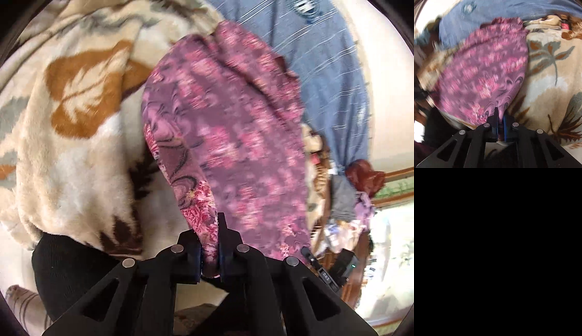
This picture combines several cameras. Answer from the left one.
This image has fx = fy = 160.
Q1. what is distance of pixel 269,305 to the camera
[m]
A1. Roughly 0.04 m

